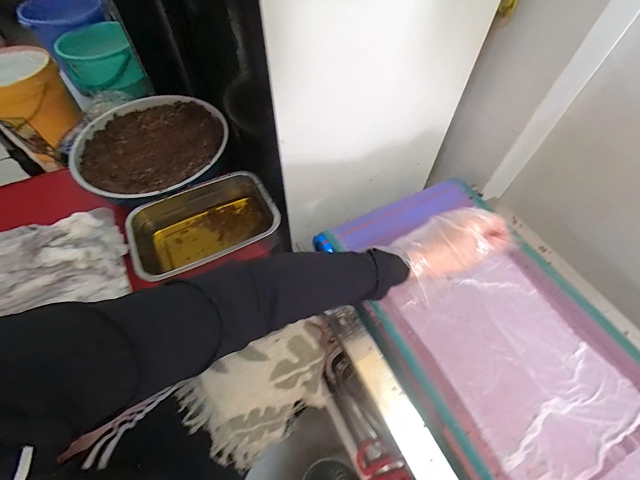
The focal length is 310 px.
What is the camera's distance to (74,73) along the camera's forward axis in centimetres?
135.3

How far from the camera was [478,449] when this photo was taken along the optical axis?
351mm

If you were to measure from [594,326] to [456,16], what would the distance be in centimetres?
49.0

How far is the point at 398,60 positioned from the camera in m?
0.475

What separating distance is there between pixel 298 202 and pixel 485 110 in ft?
1.441

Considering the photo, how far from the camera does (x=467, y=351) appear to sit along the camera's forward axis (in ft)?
1.355

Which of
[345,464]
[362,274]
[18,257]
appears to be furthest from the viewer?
[345,464]

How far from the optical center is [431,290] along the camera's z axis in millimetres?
379

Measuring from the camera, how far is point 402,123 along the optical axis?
0.567 m

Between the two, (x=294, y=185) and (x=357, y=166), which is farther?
(x=357, y=166)

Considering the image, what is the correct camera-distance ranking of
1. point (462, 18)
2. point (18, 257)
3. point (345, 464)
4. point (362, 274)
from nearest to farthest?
point (362, 274) < point (18, 257) < point (462, 18) < point (345, 464)

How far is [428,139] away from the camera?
24.76 inches

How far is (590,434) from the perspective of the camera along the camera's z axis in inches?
14.26

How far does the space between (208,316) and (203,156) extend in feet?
1.228

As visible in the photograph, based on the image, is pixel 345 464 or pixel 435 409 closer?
pixel 435 409

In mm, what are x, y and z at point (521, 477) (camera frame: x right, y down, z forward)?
(222, 262, 340)

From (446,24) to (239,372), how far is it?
0.587 meters

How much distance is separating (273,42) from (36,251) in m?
0.404

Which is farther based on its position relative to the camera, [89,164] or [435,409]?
[89,164]

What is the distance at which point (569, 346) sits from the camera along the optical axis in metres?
0.416

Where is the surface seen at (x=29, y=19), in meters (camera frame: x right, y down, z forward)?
(-1.564, -1.190, 1.657)

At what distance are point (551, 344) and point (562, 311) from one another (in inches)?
2.40

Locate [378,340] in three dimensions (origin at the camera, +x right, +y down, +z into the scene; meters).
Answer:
(0.081, 0.140, 0.430)
